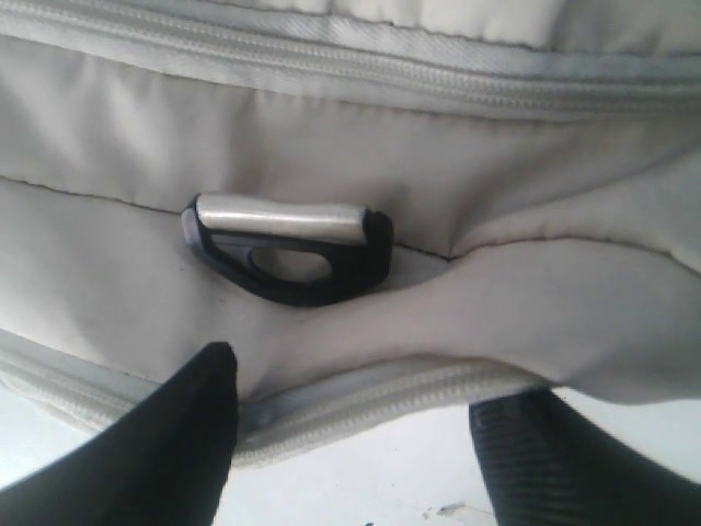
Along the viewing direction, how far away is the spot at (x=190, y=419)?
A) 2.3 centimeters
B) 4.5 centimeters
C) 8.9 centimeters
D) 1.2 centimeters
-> C)
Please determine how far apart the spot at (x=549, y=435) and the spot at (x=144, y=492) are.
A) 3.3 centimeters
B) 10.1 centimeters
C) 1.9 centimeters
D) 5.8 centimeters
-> D)
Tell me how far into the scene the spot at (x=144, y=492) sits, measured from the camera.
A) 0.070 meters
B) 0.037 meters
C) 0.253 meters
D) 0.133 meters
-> A)
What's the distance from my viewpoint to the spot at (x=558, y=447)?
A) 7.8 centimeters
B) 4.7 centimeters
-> A)
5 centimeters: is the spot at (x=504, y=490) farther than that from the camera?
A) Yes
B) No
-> A)
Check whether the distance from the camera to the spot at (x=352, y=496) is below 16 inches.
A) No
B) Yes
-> B)
